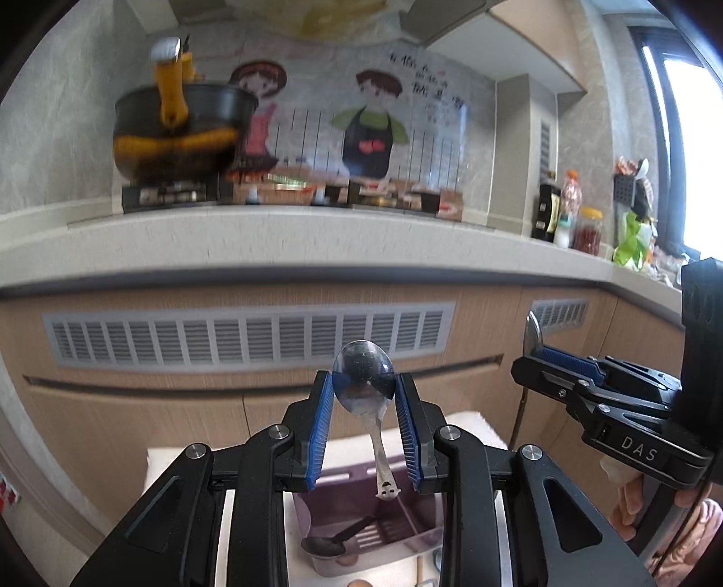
depth to the small steel spoon at [364, 384]	12 cm
depth reading for the surface at [180, 281]	25 cm
measured depth of the surface at [230, 141]	38 cm
viewer distance to the surface at [192, 452]	6 cm
the surface at [222, 395] range from camera	32 cm
the surface at [340, 516] z distance from camera	25 cm
depth reading for the surface at [523, 117]	73 cm
line length the small steel spoon at [364, 384] to the surface at [192, 452]	7 cm
